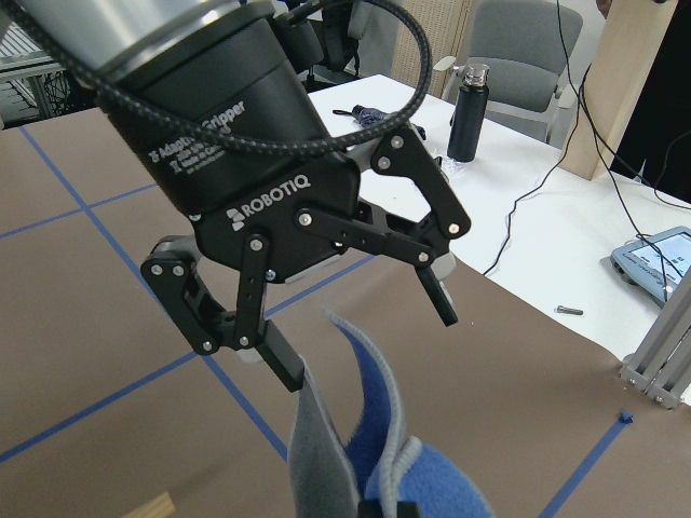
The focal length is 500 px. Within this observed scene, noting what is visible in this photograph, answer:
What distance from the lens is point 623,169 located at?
1.31m

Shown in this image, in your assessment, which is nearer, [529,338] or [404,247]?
[404,247]

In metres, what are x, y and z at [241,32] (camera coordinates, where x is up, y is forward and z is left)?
(0.091, 0.202, 0.043)

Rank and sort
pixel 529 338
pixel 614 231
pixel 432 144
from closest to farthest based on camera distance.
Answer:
pixel 529 338 → pixel 614 231 → pixel 432 144

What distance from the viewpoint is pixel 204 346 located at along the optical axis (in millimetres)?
254

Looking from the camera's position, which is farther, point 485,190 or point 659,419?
point 485,190

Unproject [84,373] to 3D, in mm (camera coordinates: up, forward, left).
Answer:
(-140, 599, 315)

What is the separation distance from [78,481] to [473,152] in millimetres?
1070

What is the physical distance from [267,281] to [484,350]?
47.6cm

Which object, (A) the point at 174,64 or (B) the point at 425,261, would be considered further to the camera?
(B) the point at 425,261

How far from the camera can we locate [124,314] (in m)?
0.68

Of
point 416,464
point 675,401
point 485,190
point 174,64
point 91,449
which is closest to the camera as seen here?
point 416,464

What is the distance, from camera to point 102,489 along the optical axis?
1.621 feet

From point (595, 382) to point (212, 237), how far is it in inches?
21.93

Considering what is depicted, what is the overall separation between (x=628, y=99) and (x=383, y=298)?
2.624ft

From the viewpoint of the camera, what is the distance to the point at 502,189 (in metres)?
1.17

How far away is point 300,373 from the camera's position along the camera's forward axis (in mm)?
262

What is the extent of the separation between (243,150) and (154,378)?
47.6 cm

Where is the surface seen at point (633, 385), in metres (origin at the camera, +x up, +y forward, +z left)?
(-0.157, 0.607, -0.349)

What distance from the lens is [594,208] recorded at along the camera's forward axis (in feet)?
3.67

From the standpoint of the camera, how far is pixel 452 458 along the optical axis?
534 millimetres

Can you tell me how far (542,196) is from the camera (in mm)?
1147

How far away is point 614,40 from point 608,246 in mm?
439
